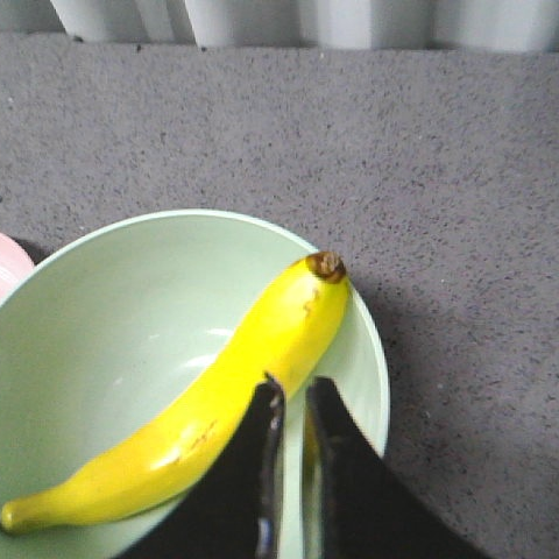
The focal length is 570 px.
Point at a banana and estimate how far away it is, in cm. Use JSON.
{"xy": [287, 331], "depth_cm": 25.1}
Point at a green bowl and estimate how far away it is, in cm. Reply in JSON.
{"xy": [124, 315], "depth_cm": 32.6}
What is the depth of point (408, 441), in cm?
31.2
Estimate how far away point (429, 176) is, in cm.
41.3
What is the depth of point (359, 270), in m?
0.376
